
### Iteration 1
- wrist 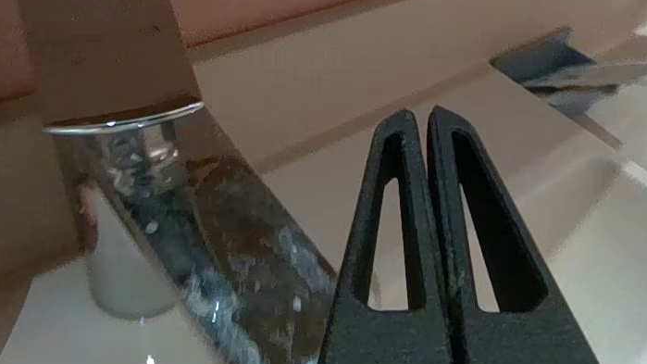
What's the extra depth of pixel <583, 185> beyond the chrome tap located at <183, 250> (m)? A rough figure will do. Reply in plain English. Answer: It's 0.21 metres deeper.

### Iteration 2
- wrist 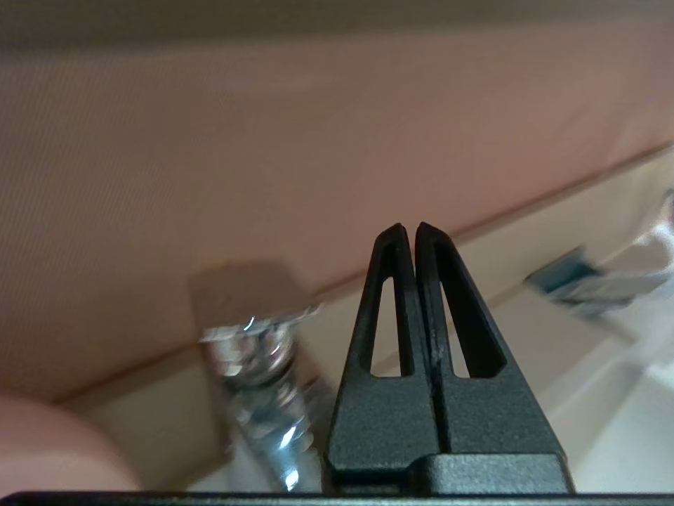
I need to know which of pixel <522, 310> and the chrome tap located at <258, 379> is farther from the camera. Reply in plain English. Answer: I'd go with pixel <522, 310>.
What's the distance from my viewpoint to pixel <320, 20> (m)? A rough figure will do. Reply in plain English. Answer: Roughly 0.22 metres.

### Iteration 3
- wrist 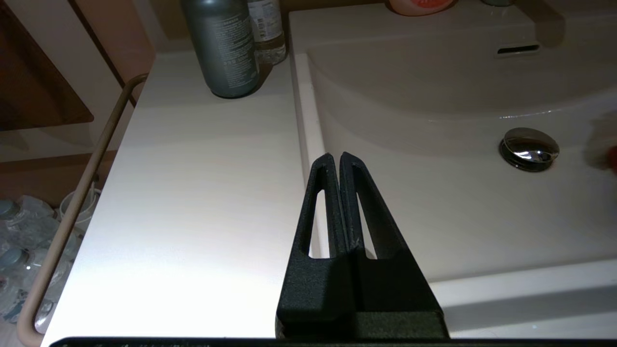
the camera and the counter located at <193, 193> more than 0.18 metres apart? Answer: Yes.
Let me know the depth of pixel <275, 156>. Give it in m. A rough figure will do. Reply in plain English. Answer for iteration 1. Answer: It's 0.37 metres away.
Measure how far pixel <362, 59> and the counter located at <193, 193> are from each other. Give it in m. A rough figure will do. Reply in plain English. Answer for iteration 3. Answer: About 0.28 metres.
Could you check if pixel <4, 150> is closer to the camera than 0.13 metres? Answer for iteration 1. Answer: No.
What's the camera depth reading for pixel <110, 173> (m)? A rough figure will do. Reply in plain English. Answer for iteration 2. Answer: Maybe 0.20 metres.
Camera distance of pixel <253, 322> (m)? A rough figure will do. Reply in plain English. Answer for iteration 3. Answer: 0.25 metres.
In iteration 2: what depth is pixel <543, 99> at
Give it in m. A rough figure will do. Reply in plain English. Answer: 0.34 metres from the camera.
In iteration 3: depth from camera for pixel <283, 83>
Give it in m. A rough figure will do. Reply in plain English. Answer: Approximately 0.46 metres.
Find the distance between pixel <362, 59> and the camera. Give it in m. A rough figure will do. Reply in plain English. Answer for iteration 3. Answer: About 0.43 metres from the camera.
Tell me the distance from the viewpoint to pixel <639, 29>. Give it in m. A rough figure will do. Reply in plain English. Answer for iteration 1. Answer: 0.59 metres from the camera.
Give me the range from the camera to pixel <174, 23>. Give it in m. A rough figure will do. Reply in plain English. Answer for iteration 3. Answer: Roughly 0.49 metres.
